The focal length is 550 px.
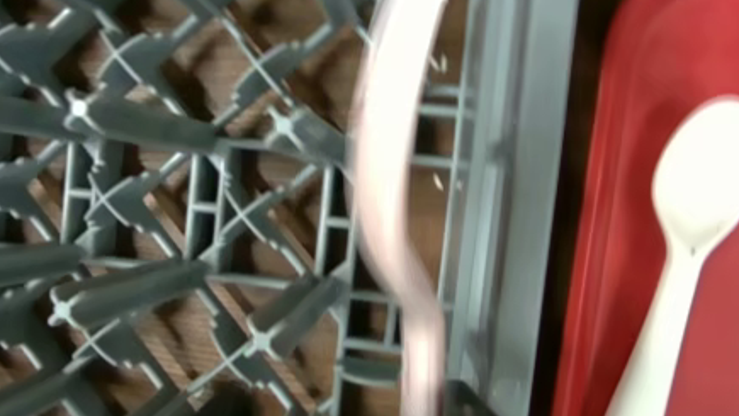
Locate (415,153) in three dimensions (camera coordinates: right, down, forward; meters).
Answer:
(0.017, -0.021, 0.210)

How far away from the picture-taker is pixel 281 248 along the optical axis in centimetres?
20.7

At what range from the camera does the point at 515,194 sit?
119 mm

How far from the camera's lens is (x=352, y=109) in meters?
0.21

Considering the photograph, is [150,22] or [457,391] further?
[150,22]

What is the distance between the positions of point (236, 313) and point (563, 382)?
0.12m

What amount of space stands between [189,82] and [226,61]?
1.7 cm

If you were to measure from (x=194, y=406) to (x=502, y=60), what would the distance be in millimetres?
172

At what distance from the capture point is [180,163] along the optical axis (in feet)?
0.70

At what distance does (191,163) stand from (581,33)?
0.16 meters

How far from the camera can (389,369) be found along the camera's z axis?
203 mm

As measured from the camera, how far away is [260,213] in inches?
7.95

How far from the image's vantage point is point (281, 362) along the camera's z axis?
0.21 m

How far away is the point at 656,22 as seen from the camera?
0.21 meters

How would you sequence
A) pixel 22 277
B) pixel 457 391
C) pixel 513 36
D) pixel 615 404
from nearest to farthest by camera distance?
pixel 457 391 → pixel 513 36 → pixel 22 277 → pixel 615 404

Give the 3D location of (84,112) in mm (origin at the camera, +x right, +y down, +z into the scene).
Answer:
(-81, -27, 153)

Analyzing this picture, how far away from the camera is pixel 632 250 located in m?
0.21

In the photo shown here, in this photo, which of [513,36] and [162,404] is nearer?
[513,36]

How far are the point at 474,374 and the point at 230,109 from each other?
5.08 inches

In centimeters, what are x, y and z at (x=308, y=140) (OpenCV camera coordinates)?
(-1.8, -2.0, 15.9)

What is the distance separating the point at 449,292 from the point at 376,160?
11.5 cm

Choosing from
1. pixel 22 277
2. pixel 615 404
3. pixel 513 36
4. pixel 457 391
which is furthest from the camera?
pixel 615 404
